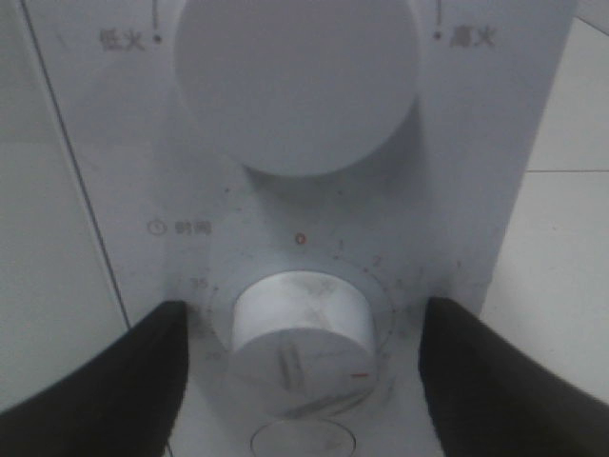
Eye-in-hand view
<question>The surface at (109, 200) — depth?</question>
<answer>Roughly 10.2 centimeters.</answer>
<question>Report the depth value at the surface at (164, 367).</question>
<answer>10.0 centimeters from the camera.</answer>
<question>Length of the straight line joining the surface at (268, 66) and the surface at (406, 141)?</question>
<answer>My estimate is 3.6 centimeters.</answer>
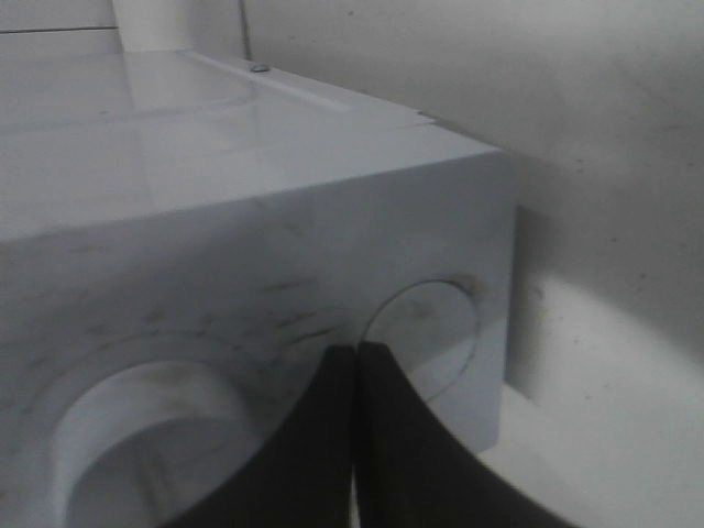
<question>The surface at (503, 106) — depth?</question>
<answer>Roughly 16.3 centimeters.</answer>
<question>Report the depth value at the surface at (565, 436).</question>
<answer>16.8 centimeters from the camera.</answer>
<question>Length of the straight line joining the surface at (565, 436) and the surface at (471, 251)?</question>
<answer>My estimate is 7.2 centimeters.</answer>
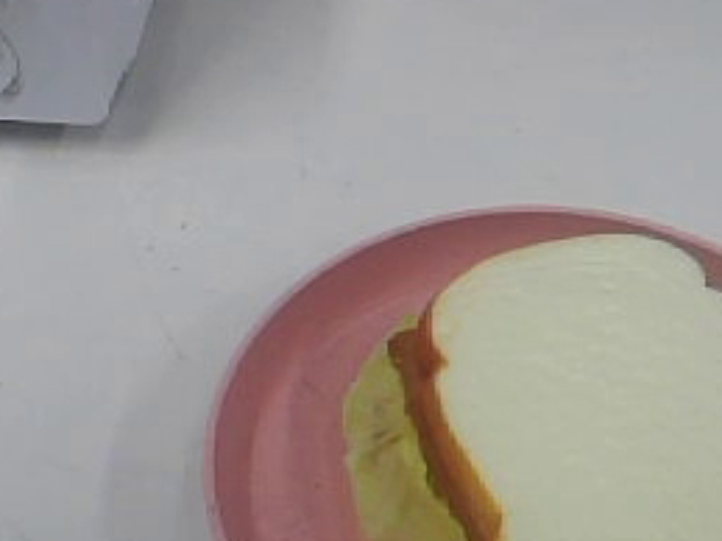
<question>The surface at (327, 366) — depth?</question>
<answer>Roughly 45.1 centimeters.</answer>
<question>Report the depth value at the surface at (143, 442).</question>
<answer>44.6 centimeters from the camera.</answer>
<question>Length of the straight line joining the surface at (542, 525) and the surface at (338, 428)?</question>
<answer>My estimate is 9.9 centimeters.</answer>
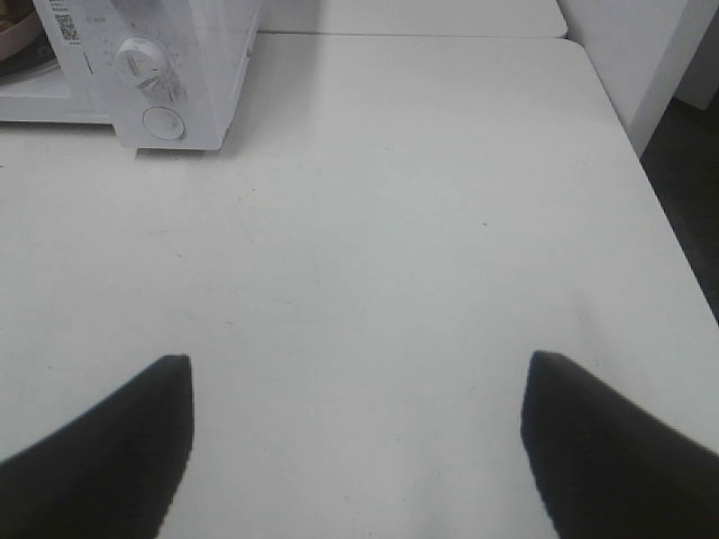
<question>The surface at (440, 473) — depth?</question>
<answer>Roughly 34.5 centimeters.</answer>
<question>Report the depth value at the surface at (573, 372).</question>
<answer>10.6 centimeters from the camera.</answer>
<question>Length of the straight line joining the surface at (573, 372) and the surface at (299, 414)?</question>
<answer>My estimate is 28.8 centimeters.</answer>
